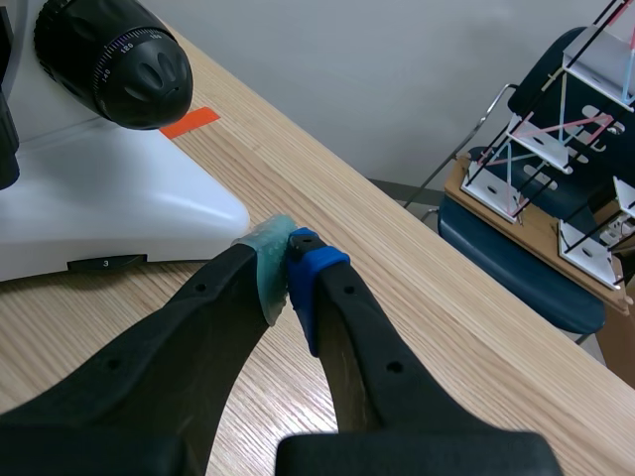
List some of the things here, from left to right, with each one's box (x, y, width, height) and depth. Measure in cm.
- white microscope: [0, 0, 249, 282], 21.8 cm
- orange tape: [161, 107, 59, 32], 37.2 cm
- dark blue chair: [420, 28, 215, 315], 85.6 cm
- wooden board: [444, 157, 185, 158], 94.5 cm

